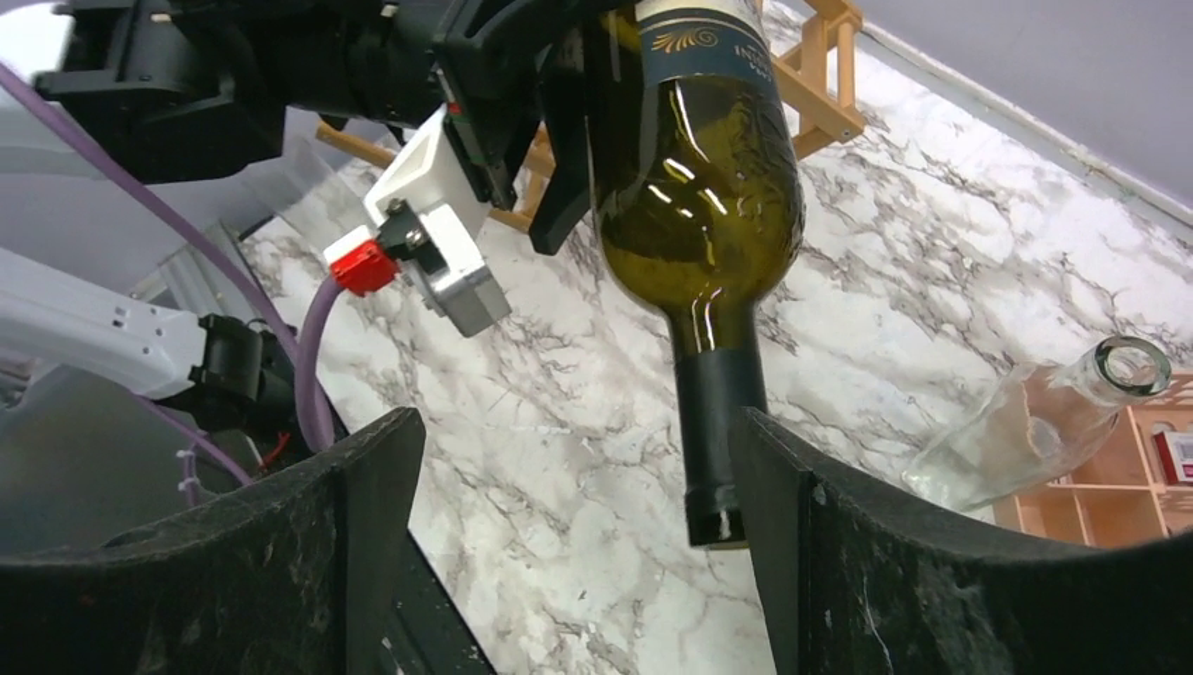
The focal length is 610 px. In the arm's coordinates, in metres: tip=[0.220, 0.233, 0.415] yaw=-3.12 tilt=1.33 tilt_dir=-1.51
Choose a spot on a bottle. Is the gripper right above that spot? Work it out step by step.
Bottle: at (698, 197)
Spot straight below the gripper: (674, 573)
Gap right in the picture ≈ 0.034 m
Gap up in the picture ≈ 0.075 m
Picture right, in the arm's axes = (cos(yaw), sin(yaw)) = (cos(-3.12), sin(-3.12)) = (-1.000, -0.022)
Picture up, in the arm's axes = (-sin(yaw), cos(yaw)) = (0.022, -1.000)
Move = gap right × picture right + gap up × picture up = 0.034 × (-1.000, -0.022) + 0.075 × (0.022, -1.000) = (-0.032, -0.076) m
New position = tip + move = (0.220, 0.233) + (-0.032, -0.076) = (0.188, 0.157) m
Length of the move = √((-0.032)² + (-0.076)²) = 0.082 m
Lined up (within 0.02 m)? 0.082 ≥ 0.02, so no
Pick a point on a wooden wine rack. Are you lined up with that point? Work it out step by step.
Wooden wine rack: at (830, 118)
Spot straight below the gripper: (674, 573)
Gap right in the picture ≈ 0.144 m
Gap up in the picture ≈ 0.300 m
Picture right, in the arm's axes = (cos(yaw), sin(yaw)) = (cos(-3.12), sin(-3.12)) = (-1.000, -0.022)
Picture up, in the arm's axes = (-sin(yaw), cos(yaw)) = (0.022, -1.000)
Move = gap right × picture right + gap up × picture up = 0.144 × (-1.000, -0.022) + 0.300 × (0.022, -1.000) = (-0.137, -0.303) m
New position = tip + move = (0.220, 0.233) + (-0.137, -0.303) = (0.083, -0.070) m
Length of the move = √((-0.137)² + (-0.303)²) = 0.333 m
Lined up (within 0.02 m)? 0.333 ≥ 0.02, so no
